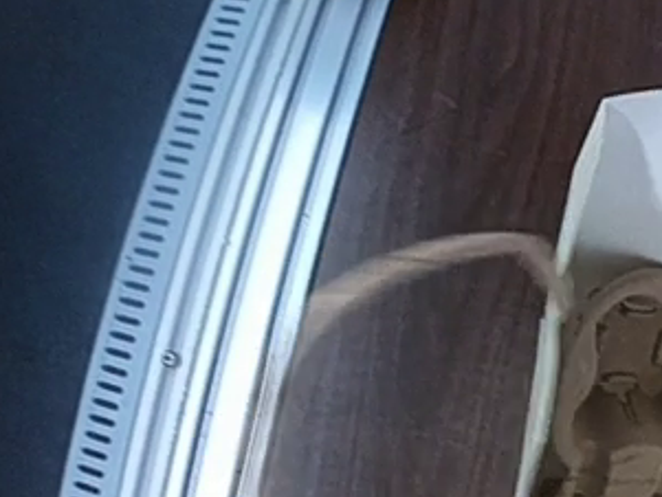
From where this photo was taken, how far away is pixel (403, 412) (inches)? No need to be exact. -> 17 in.
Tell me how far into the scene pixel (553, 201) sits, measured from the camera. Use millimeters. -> 463 mm.
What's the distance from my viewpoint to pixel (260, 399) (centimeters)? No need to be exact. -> 45 cm.
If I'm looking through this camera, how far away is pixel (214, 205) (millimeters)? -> 485 mm.
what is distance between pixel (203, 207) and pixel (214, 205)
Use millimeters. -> 8 mm.
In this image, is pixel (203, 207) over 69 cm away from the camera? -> No.
